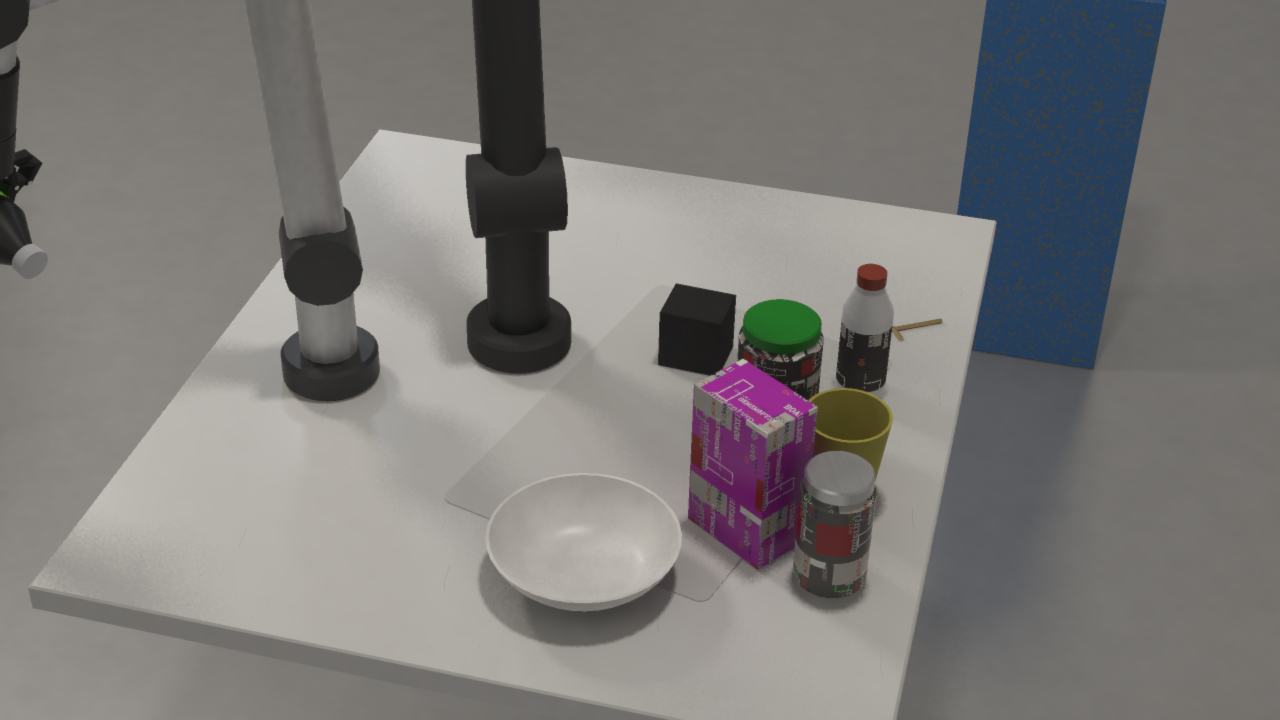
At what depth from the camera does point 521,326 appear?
1.97 meters

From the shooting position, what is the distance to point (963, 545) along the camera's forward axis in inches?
114.71

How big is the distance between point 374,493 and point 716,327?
39.0cm

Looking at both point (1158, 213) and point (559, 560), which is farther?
point (1158, 213)

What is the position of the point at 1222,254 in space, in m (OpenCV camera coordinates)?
(1.109, -0.201, 3.604)

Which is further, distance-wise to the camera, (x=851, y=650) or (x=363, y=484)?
(x=363, y=484)

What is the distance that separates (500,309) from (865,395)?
1.322 ft

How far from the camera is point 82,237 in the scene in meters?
3.57

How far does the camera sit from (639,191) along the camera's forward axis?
2.28 meters

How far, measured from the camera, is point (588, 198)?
226.5cm

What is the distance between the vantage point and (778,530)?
5.669ft

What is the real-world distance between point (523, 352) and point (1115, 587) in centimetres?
126.7

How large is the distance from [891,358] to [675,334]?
23.7 cm

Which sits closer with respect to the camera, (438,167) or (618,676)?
(618,676)

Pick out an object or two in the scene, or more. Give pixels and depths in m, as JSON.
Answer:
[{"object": "hex key", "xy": [912, 326], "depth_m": 2.055}, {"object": "bowl", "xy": [583, 540], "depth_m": 1.758}]

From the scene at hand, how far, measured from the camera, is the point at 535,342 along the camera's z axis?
1962 mm

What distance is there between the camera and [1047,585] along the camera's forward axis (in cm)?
284.4

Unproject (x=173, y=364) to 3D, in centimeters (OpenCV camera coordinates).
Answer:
(-80.1, 0.8, 325.3)
